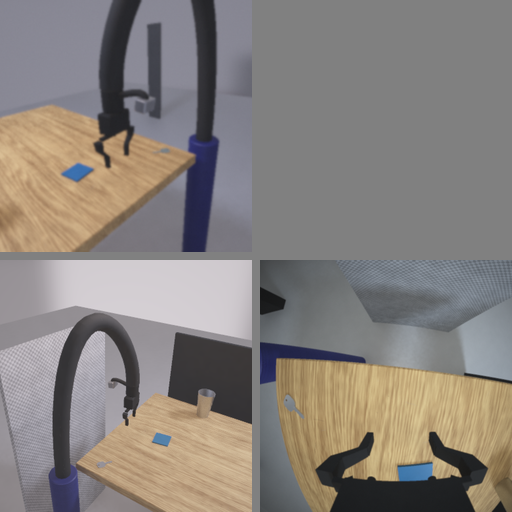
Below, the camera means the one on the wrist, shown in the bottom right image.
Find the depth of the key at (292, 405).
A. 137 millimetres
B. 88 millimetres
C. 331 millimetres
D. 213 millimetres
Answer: D
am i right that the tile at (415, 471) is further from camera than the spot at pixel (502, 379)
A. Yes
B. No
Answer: B
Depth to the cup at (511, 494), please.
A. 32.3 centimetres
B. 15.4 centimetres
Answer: B
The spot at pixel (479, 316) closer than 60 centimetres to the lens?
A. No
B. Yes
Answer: A
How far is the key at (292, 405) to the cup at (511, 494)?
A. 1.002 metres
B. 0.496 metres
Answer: B
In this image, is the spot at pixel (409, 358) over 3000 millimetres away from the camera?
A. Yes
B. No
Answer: B
